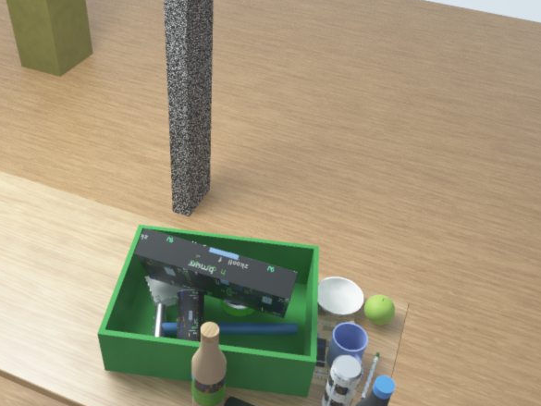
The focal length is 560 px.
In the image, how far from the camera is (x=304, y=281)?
4.187 feet

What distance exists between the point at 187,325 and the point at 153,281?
188 mm

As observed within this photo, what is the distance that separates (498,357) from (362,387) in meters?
1.29

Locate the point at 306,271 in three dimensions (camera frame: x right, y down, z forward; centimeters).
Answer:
(8.1, 15.5, 125.4)

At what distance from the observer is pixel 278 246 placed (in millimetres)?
1211

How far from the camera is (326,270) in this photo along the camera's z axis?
7.954 feet

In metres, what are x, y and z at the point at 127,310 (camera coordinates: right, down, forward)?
(-0.302, 0.226, 1.150)

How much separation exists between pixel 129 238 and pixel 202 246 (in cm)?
39.1

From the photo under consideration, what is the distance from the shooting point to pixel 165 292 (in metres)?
1.19

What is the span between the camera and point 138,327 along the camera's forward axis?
1145mm

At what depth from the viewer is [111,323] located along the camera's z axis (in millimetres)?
1037

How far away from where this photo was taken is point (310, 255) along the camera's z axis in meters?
1.22

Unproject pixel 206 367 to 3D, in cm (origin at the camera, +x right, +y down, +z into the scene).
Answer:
(-10.7, 27.6, 91.3)

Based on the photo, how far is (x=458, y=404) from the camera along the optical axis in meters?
1.98

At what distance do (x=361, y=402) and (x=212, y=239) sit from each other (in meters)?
0.49

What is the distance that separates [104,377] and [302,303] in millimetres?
450

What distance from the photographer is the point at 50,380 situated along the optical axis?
1.03 m
